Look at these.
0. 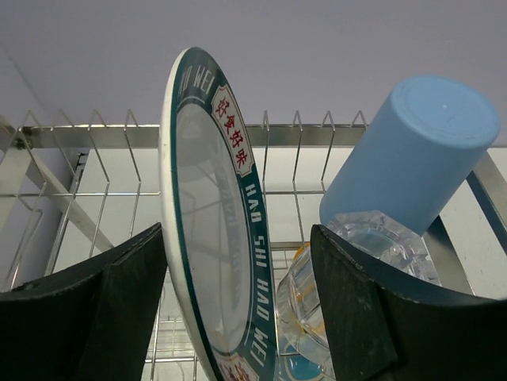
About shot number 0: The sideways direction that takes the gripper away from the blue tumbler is left.
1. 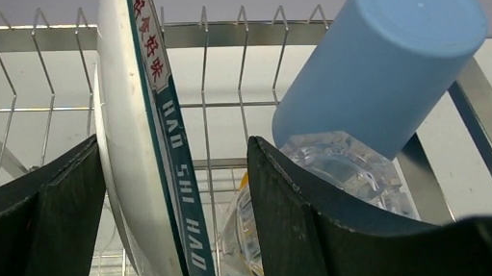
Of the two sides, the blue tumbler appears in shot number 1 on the right.
